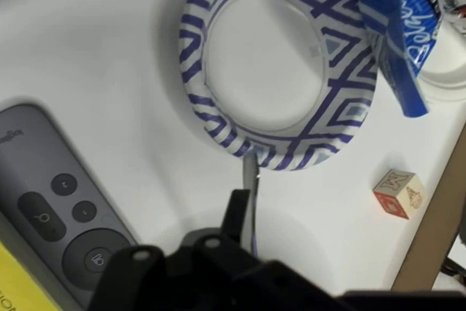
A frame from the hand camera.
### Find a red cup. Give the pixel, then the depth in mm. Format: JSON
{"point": null, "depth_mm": null}

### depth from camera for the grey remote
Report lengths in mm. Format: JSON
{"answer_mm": 221}

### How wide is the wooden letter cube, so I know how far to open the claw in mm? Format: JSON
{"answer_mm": 41}

